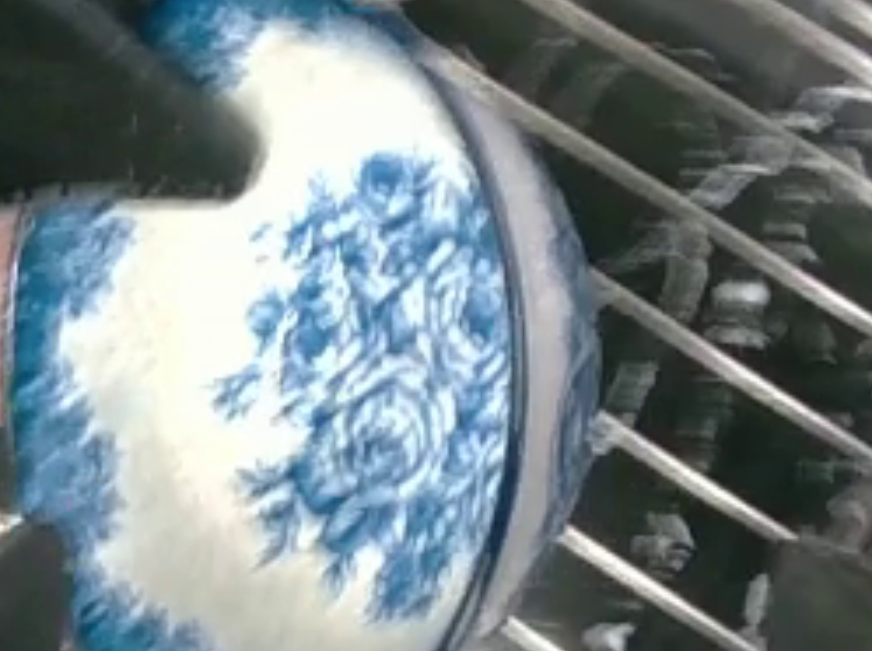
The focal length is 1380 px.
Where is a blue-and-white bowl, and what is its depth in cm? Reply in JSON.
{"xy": [306, 404], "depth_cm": 22.9}
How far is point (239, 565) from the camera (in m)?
0.231
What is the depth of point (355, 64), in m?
0.209
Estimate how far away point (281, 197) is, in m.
0.226
